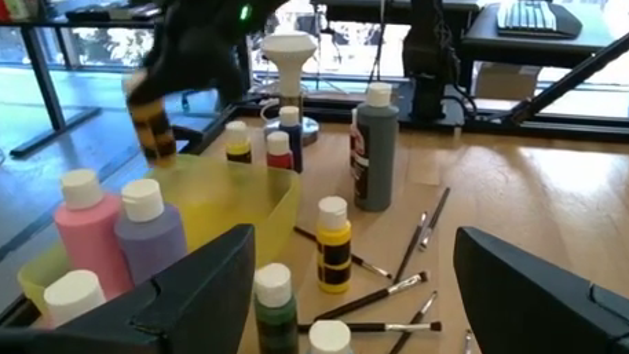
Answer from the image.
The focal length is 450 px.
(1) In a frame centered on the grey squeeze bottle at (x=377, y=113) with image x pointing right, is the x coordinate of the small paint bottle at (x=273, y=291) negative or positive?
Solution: Negative.
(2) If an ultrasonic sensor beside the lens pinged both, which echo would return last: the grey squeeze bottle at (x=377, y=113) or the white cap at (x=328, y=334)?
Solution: The grey squeeze bottle.
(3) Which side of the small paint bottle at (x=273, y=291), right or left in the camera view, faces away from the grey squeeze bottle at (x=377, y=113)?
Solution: Left.
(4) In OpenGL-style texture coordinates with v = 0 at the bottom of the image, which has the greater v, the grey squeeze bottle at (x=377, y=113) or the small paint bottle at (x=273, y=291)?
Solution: The grey squeeze bottle.
